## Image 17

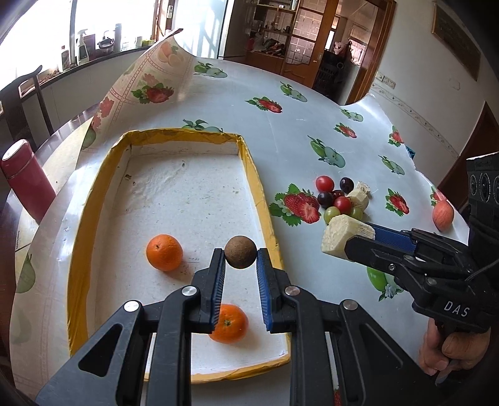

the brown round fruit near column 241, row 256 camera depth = 11 cm
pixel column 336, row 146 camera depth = 38 cm
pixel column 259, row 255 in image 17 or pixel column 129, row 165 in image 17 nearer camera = pixel column 259, row 255 in image 17
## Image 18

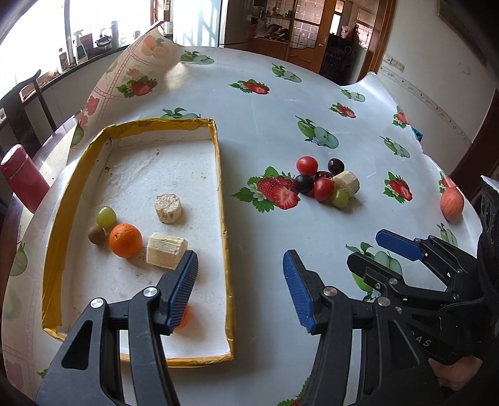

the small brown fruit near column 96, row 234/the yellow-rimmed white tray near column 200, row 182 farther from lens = the yellow-rimmed white tray
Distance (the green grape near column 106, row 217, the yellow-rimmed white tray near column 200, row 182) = 12 cm
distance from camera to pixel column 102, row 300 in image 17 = 13 cm
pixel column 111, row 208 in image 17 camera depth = 19 cm
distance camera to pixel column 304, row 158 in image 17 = 32 cm
